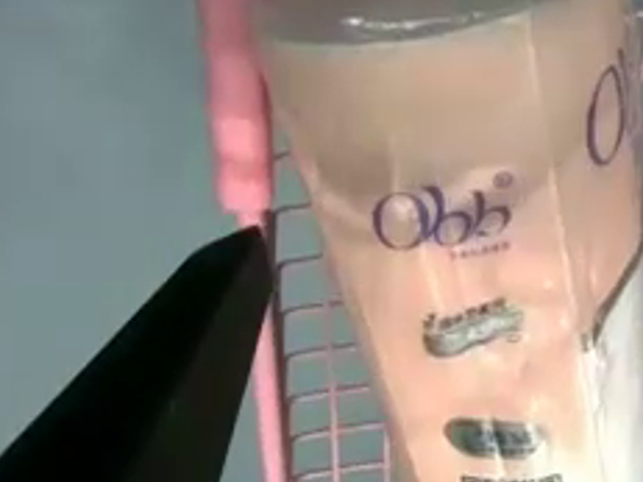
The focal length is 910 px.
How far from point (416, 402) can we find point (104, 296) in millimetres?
838

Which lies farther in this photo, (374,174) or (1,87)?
(1,87)

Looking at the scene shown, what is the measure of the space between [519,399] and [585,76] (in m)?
0.08

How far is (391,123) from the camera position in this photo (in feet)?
0.60

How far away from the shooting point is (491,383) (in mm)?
211

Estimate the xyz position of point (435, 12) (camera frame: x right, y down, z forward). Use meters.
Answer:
(0.022, -0.042, 0.172)

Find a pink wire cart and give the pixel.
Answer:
(235,43)

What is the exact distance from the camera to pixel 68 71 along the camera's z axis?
903 millimetres

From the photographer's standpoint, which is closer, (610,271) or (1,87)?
(610,271)

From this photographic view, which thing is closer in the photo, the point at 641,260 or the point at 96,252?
the point at 641,260

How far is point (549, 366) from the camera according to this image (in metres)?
0.21

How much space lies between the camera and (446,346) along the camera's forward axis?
8.22 inches

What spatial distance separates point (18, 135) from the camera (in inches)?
36.94

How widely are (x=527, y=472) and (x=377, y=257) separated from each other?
6.9cm

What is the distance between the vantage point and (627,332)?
0.714 feet

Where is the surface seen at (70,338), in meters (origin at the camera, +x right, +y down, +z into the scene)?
(-0.257, 0.107, 1.058)

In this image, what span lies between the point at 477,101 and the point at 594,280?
0.177ft

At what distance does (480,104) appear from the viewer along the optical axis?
178 millimetres
